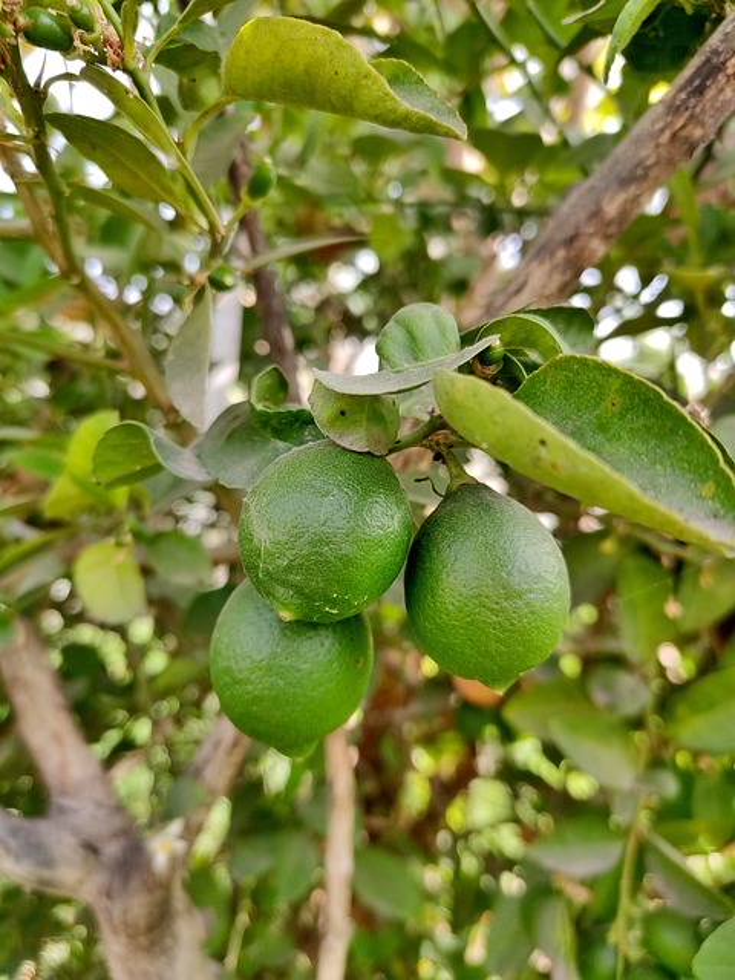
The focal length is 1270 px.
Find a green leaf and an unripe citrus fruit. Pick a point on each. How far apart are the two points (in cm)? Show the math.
Green leaf: pixel (333, 78), depth: about 28.9 cm
Unripe citrus fruit: pixel (486, 587), depth: about 31.4 cm
Offset in the image plane: about 12.4 cm
Depth offset = 31.4 - 28.9 = 2.5 cm
Distance = sqrt(offset in the image plane^2 + depth offset^2) = sqrt(12.4^2 + 2.5^2) = 12.6 cm
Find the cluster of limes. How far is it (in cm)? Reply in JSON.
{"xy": [348, 565], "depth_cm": 30.9}
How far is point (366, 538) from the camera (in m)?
0.310
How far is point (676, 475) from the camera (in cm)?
26.9
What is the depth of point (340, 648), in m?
0.346
